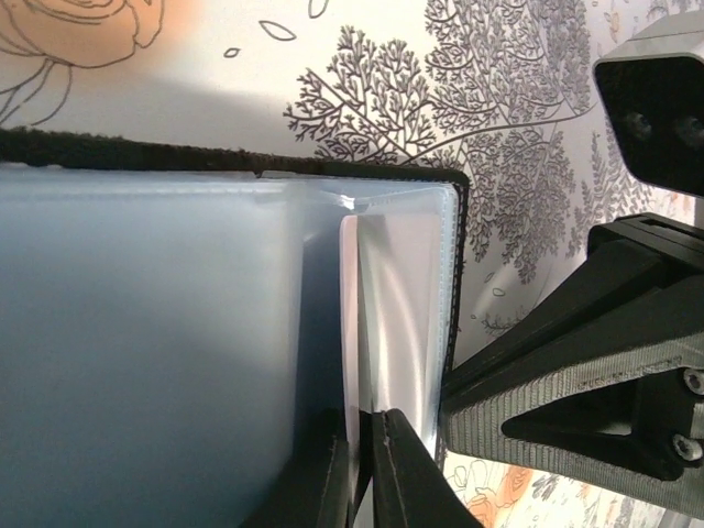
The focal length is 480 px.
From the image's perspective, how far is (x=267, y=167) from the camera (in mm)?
90

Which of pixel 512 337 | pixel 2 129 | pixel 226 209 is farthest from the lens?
pixel 512 337

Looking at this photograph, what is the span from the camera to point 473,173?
0.140 metres

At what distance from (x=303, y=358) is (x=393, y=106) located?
0.062 metres

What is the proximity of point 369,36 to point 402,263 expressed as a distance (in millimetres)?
52

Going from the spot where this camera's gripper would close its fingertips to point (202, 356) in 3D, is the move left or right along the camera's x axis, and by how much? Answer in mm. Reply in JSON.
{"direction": "left", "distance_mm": 28}

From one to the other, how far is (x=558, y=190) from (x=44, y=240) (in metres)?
0.173

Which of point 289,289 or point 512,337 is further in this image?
point 512,337

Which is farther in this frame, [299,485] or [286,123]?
[286,123]

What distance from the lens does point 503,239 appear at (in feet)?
0.523

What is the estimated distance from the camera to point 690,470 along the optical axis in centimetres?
12.4

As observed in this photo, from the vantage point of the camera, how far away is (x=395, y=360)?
11.6cm

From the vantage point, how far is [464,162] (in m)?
0.137

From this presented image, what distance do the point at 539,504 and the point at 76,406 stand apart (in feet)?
0.732

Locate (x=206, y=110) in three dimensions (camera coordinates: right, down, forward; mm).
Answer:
(-25, -26, 81)

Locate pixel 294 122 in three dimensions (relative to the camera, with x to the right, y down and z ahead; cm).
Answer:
(-1.1, -2.8, 9.4)

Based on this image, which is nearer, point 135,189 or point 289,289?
point 135,189

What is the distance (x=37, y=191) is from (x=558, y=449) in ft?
0.434

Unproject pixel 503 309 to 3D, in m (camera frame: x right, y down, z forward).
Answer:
(0.053, 0.016, 0.167)

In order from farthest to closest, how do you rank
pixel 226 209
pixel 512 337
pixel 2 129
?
pixel 512 337 > pixel 226 209 > pixel 2 129

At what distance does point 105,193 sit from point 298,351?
4.5 centimetres

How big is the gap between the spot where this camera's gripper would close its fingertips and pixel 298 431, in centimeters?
1.3

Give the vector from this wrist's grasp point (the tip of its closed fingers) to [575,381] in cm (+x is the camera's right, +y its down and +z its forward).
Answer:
(5.4, -0.5, 2.4)

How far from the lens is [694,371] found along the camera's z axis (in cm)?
11.7

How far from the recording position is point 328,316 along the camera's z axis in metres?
0.100

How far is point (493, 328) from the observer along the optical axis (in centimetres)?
16.4

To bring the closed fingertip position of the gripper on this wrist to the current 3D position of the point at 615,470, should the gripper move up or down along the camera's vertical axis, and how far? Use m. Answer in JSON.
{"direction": "down", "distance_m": 0.022}
